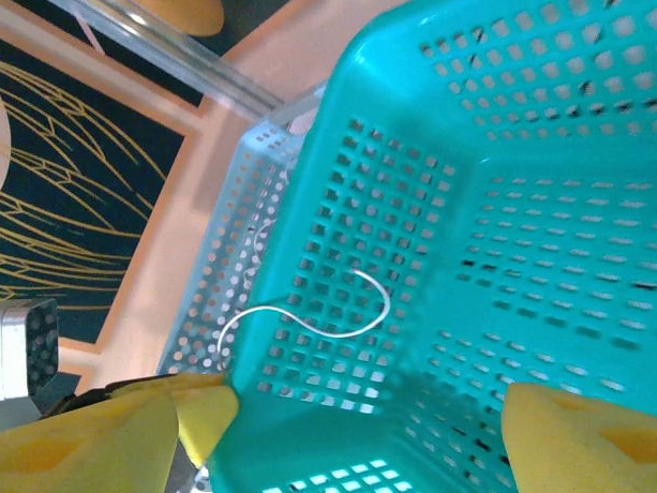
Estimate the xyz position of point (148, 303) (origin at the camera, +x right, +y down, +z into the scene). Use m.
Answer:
(-0.251, 0.080, 0.586)

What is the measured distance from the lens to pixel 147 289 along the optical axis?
0.584 metres

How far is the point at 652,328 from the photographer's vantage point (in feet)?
0.598

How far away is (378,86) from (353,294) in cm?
12.0

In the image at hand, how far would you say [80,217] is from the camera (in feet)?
1.748

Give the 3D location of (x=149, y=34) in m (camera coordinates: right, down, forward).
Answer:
(-0.225, -0.266, 0.531)

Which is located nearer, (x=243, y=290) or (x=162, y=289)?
(x=243, y=290)

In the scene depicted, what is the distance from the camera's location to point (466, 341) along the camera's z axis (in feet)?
0.797

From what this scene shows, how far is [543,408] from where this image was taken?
7.6 centimetres

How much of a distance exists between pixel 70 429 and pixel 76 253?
0.539 meters

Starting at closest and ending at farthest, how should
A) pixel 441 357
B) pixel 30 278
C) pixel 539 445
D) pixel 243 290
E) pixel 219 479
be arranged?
pixel 539 445, pixel 219 479, pixel 441 357, pixel 243 290, pixel 30 278

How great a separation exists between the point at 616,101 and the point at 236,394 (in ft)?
0.771

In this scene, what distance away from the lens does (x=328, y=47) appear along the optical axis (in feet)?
1.501

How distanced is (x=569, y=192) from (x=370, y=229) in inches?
4.33

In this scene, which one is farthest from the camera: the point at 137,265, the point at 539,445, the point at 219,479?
the point at 137,265

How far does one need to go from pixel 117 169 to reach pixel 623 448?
1.952 feet

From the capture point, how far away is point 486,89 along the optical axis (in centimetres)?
21.1

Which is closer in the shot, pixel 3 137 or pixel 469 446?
pixel 469 446

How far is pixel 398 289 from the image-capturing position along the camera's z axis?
0.264 m

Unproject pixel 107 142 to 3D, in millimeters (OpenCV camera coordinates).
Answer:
(-283, -134, 540)

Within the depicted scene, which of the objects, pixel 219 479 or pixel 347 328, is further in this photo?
pixel 347 328

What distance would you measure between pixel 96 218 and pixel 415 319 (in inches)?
17.97

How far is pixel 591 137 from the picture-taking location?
0.215 meters
